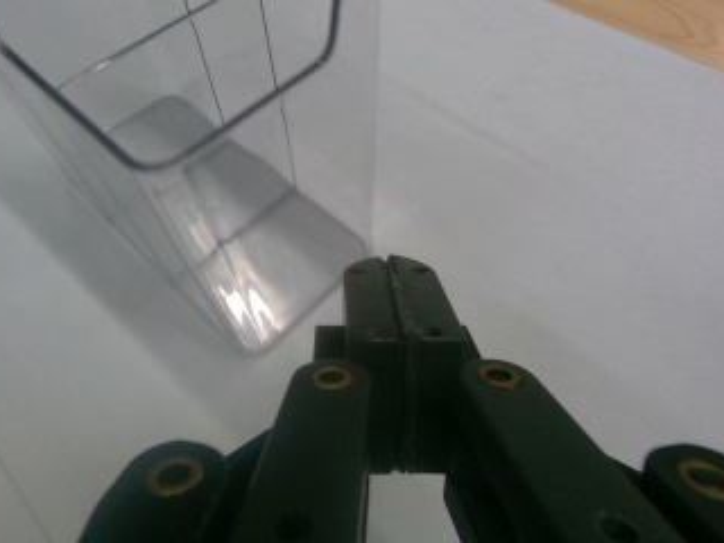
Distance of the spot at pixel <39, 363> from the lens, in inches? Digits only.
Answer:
6.1
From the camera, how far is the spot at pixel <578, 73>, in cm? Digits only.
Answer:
22.3
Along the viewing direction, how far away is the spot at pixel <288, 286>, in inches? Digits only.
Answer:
6.4
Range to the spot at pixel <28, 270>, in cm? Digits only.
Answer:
17.2
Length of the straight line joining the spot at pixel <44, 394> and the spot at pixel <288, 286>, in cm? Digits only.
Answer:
8.3
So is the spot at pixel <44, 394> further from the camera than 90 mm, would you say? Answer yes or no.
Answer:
Yes
